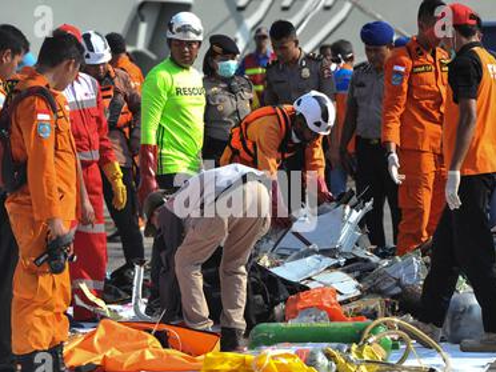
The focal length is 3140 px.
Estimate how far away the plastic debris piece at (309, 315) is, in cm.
1945.3
